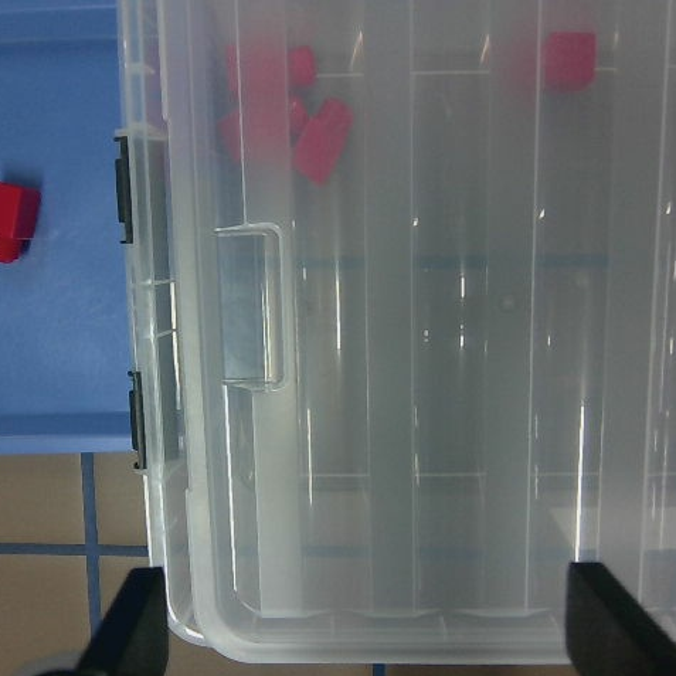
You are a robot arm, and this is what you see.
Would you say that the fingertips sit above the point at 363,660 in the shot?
Yes.
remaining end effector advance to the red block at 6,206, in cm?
32.6
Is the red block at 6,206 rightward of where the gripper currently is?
No.
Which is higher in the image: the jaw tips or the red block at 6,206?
The red block at 6,206.
